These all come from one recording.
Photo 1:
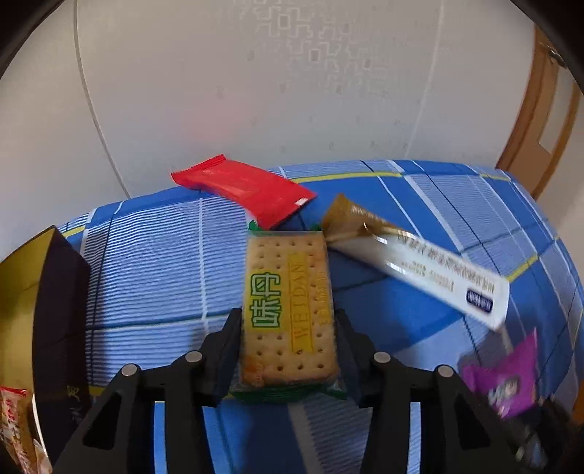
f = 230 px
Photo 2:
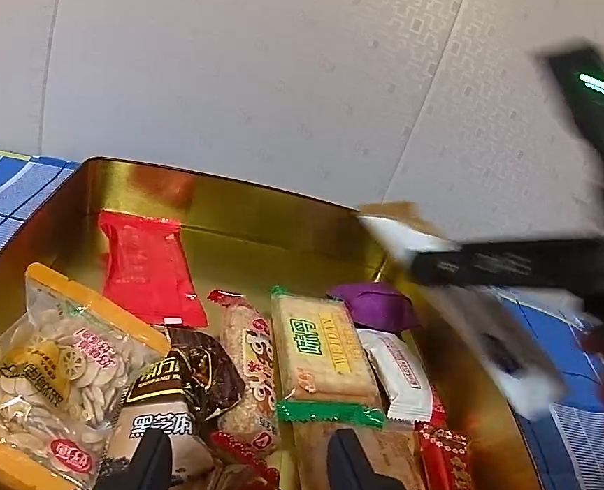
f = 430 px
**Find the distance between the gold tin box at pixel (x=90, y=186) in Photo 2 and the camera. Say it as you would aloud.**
Twelve inches

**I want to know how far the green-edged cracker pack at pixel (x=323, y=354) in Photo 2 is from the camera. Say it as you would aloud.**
Nine inches

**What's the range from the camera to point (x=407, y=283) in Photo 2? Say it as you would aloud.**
Fourteen inches

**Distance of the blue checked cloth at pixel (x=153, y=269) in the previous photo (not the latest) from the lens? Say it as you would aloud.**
Six inches

